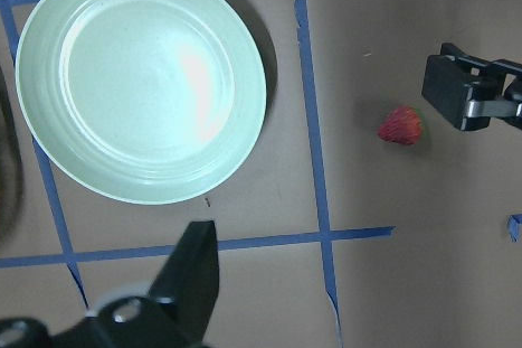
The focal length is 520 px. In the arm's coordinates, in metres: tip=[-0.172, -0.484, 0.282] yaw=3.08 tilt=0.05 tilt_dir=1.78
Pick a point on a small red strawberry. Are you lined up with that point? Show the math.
Small red strawberry: at (401, 128)
Going straight down, the gripper lands at: (352, 68)
Offset right in the image ≈ 0.040 m
Offset up in the image ≈ -0.051 m
Image right, in the arm's axes = (cos(yaw), sin(yaw)) = (cos(3.08), sin(3.08)) = (-0.998, 0.062)
Image up, in the arm's axes = (-sin(yaw), cos(yaw)) = (-0.062, -0.998)
Move = offset right × image right + offset up × image up = 0.040 × (-0.998, 0.062) + (-0.051) × (-0.062, -0.998) = (-0.037, 0.053) m
New position = tip + move = (-0.172, -0.484) + (-0.037, 0.053) = (-0.209, -0.431) m
Length of the move = √((-0.037)² + 0.053²) = 0.065 m
Lined up (within 0.02 m)? 0.065 ≥ 0.02, so no
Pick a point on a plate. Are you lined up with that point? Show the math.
Plate: at (141, 72)
Going straight down, the gripper lands at: (352, 68)
Offset right in the image ≈ -0.172 m
Offset up in the image ≈ 0.001 m
Image right, in the arm's axes = (cos(yaw), sin(yaw)) = (cos(3.08), sin(3.08)) = (-0.998, 0.062)
Image up, in the arm's axes = (-sin(yaw), cos(yaw)) = (-0.062, -0.998)
Move = offset right × image right + offset up × image up = -0.172 × (-0.998, 0.062) + 0.001 × (-0.062, -0.998) = (0.172, -0.012) m
New position = tip + move = (-0.172, -0.484) + (0.172, -0.012) = (0.000, -0.496) m
Length of the move = √(0.172² + (-0.012)²) = 0.172 m
Lined up (within 0.02 m)? 0.172 ≥ 0.02, so no
